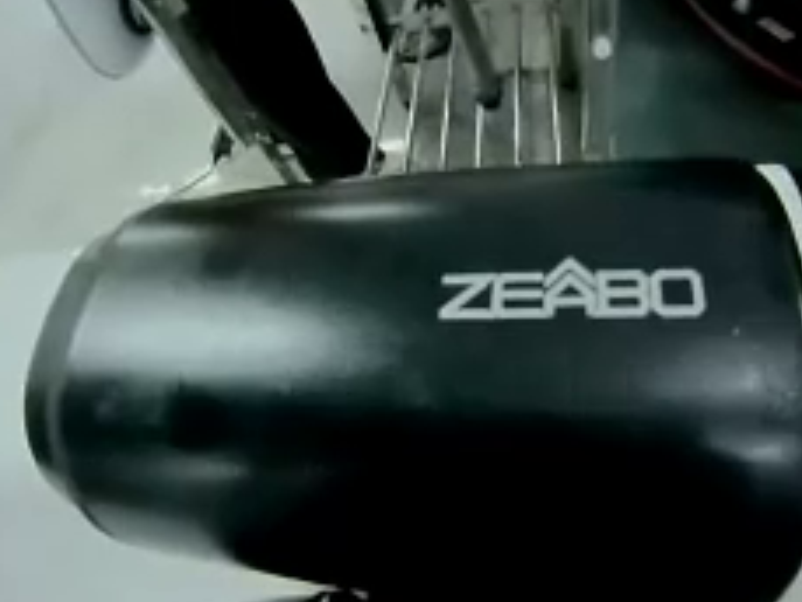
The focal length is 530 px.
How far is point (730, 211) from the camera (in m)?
0.07
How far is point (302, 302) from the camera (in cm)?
7.7
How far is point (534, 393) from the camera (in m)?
0.07
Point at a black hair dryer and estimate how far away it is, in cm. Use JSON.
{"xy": [439, 390], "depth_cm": 7.1}
